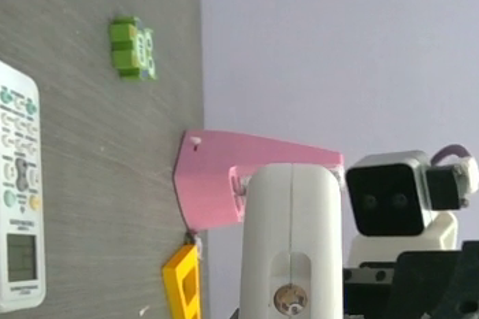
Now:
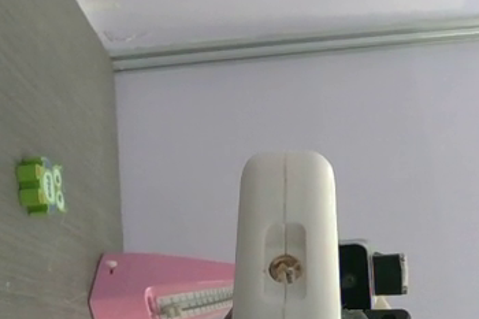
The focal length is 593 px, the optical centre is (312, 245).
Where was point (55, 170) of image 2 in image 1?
[147, 33]
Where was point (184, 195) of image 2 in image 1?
[266, 75]
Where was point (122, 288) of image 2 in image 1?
[203, 166]
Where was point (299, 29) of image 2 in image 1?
out of view
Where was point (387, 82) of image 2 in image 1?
out of view
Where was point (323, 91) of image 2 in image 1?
out of view
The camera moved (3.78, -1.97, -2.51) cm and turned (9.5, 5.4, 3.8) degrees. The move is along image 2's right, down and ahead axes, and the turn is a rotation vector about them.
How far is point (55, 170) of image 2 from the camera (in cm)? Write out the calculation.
In image 1: (147, 33)
Lens distortion: small
With the camera's turn undone = (147, 33) rotated by (-9.5, -5.4, -3.8) degrees = (83, 147)
Parallax in x = 83 - 55 = 28 px
Pixels from centre = 83 - 312 = -229 px
Depth = (focal length * move right - pixels from centre * move ahead) / parallax = (593 * 3.78 - (-229) * (-2.51)) / 28 = (2241.54 - 574.79) / 28 = 1666.75 / 28 = 59.5 cm
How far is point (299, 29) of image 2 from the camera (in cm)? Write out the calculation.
In image 1: out of view, so can't triangulate
Depth by eye: about 97.5 cm
